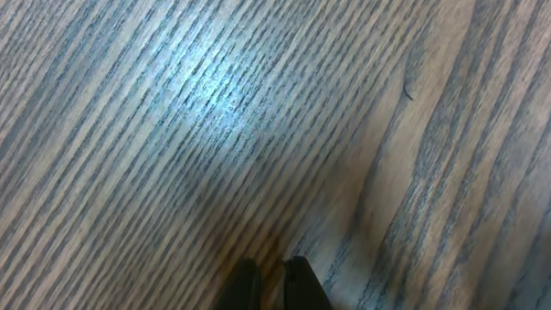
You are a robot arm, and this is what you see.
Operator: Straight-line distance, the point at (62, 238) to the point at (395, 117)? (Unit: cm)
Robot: 10.6 cm
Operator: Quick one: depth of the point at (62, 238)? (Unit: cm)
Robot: 10.4 cm
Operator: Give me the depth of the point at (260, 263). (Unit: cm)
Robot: 10.7 cm
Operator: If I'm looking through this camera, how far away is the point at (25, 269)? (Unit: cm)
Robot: 10.3 cm
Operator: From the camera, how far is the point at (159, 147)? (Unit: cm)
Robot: 10.5 cm
